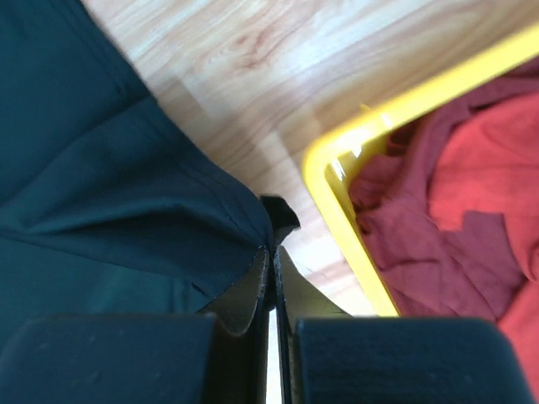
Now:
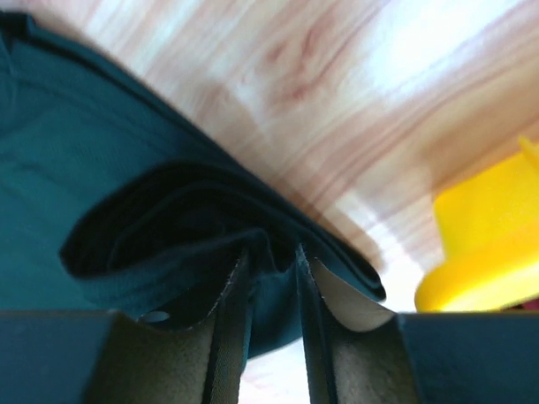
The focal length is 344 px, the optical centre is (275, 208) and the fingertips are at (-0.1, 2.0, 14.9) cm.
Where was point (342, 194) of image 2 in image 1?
[269, 134]
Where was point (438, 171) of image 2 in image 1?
[323, 124]
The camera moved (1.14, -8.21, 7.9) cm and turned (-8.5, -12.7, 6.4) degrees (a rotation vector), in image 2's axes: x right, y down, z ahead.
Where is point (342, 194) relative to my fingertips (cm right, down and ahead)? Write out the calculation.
Match in image 1: (269, 134)
Lens distortion: small
Without the rotation = (269, 134) rotated by (8.5, 12.7, -6.4) degrees = (336, 73)
Disparity in y = 73 − 194 = -121 px
Pixels from centre = 73 − 208 = -135 px
Depth = (focal length × move down − pixels from centre × move ahead) ÷ disparity = (344 × (-8.21) − (-135) × 7.9) ÷ (-121) = (-2824.24 − (-1066.5)) ÷ (-121) = -1757.74 ÷ (-121) = 14.5 cm
Right of the camera = (x − centre x) × depth ÷ focal length = (342 − 275) × 14.5 ÷ 344 = 2.8 cm
Down from the camera = (y − centre y) × depth ÷ focal length = (194 − 208) × 14.5 ÷ 344 = -0.6 cm
From the fingertips = (right, down, depth) − fingertips = (2.8, -0.6, 14.5) − (-0.1, 2.0, 14.9) = (2.9, -2.6, -0.4) cm
Between the fingers? no
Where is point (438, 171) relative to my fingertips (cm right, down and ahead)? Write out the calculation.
Match in image 1: (323, 124)
Lens distortion: small
Without the rotation = (323, 124) rotated by (8.5, 12.7, -6.4) degrees = (395, 51)
Disparity in y = 51 − 171 = -120 px
Pixels from centre = 51 − 208 = -157 px
Depth = (focal length × move down − pixels from centre × move ahead) ÷ disparity = (344 × (-8.21) − (-157) × 7.9) ÷ (-120) = (-2824.24 − (-1240.3)) ÷ (-120) = -1583.94 ÷ (-120) = 13.2 cm
Right of the camera = (x − centre x) × depth ÷ focal length = (438 − 275) × 13.2 ÷ 344 = 6.3 cm
Down from the camera = (y − centre y) × depth ÷ focal length = (171 − 208) × 13.2 ÷ 344 = -1.4 cm
From the fingertips = (right, down, depth) − fingertips = (6.3, -1.4, 13.2) − (-0.1, 2.0, 14.9) = (6.4, -3.4, -1.7) cm
Between the fingers? no
